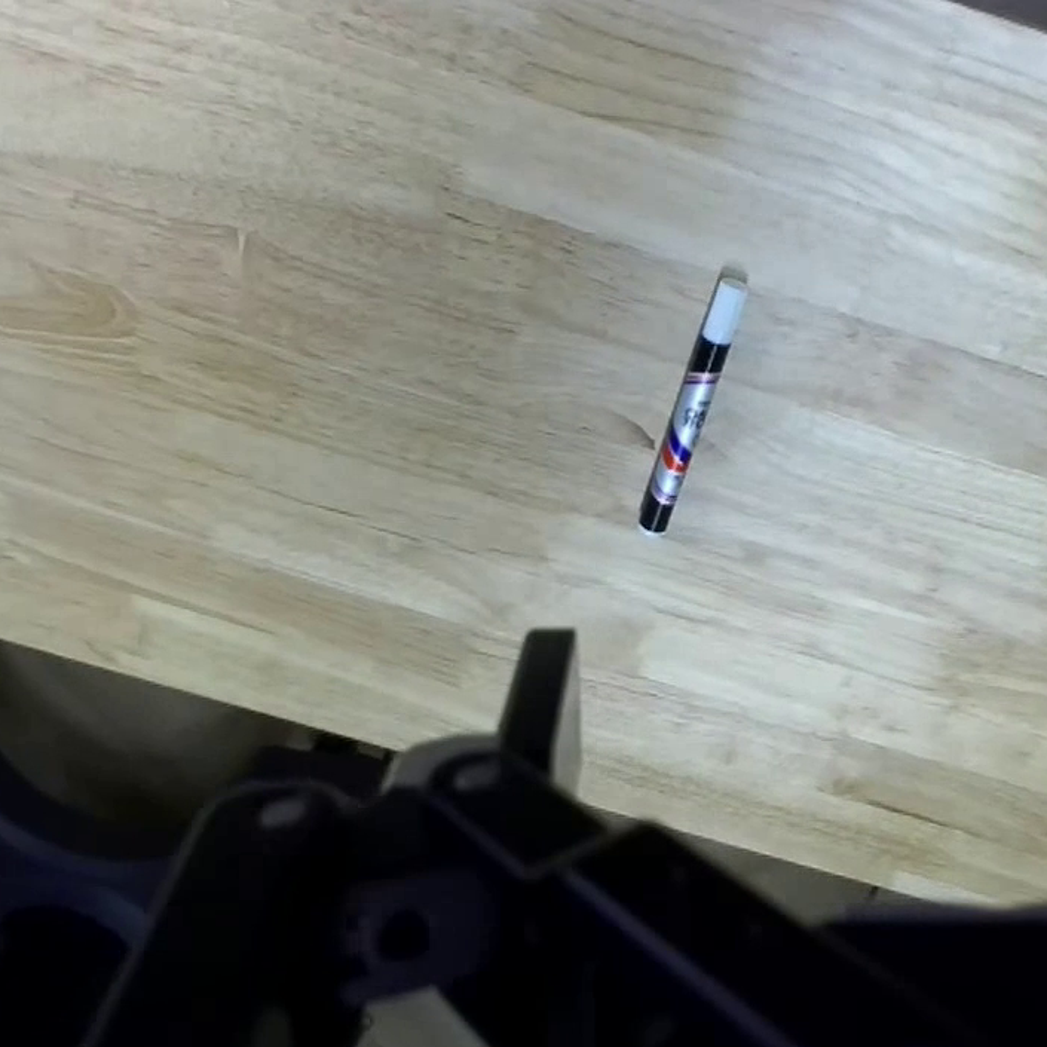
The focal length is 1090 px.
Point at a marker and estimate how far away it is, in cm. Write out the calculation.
Pixel: (689, 416)
Endpoints: (649, 531), (739, 268)
Size in pixels = sqrt((739 - 649)^2 + (531 - 268)^2) = 278 px
Physical size ≈ 14.7 cm
Distance = focal length * physical size / size in pixels = 1090 * 14.7 / 278 = 57.6 cm
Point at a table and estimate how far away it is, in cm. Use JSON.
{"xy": [207, 373], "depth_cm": 58.1}
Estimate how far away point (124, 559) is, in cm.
65.9
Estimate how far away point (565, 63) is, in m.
0.476
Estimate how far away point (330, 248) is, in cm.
53.5
